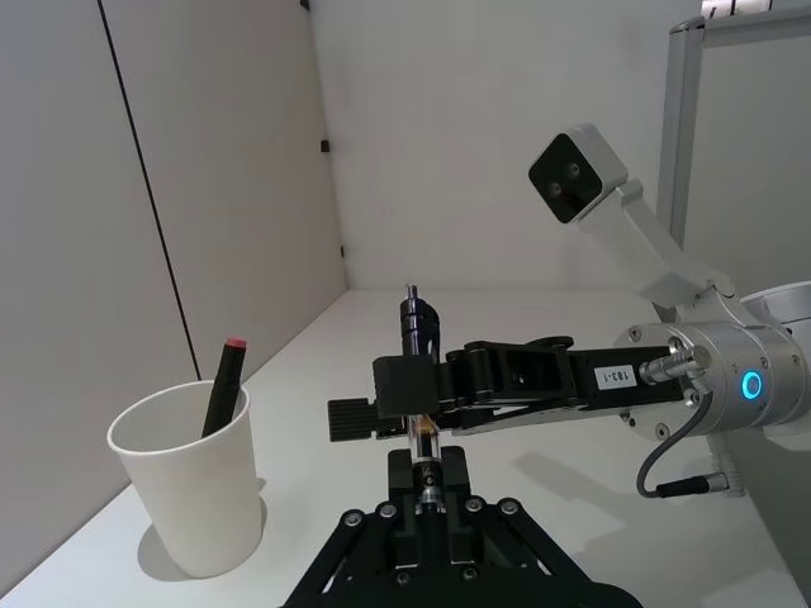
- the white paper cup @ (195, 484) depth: 12 in
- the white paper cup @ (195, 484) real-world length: 5 in
